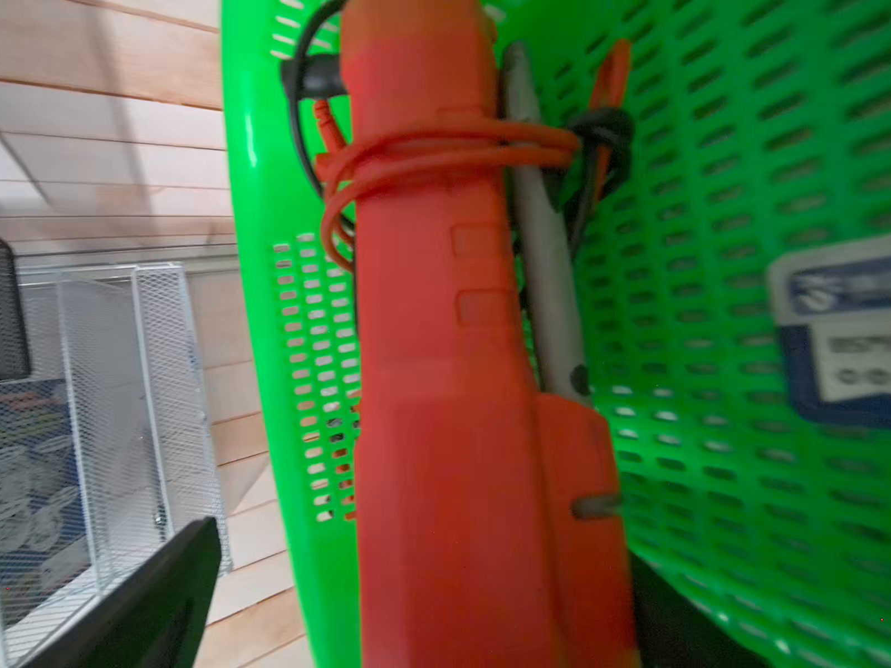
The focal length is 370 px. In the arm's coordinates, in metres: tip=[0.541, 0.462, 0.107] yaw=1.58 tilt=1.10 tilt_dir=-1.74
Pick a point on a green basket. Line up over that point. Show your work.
Green basket: pixel (789, 105)
Going straight down, the gripper lands at: (607, 450)
Error right in the picture ~ 0.025 m
Error up in the picture ~ 0.096 m
Picture right, in the arm's axes = (cos(yaw), sin(yaw)) = (cos(1.58), sin(1.58)) = (-0.009, 1.000)
Picture up, in the arm's axes = (-sin(yaw), cos(yaw)) = (-1.000, -0.009)
Move = error right * picture right + error up * picture up = 0.025 * (-0.009, 1.000) + 0.096 * (-1.000, -0.009) = (-0.096, 0.024) m
Target = tip + move = (0.541, 0.462) + (-0.096, 0.024) = (0.445, 0.486) m
Distance to move = sqrt((-0.096)**2 + 0.024**2) = 0.099 m
Lined up before moving (within 0.02 m)? 0.099 >= 0.02, so no
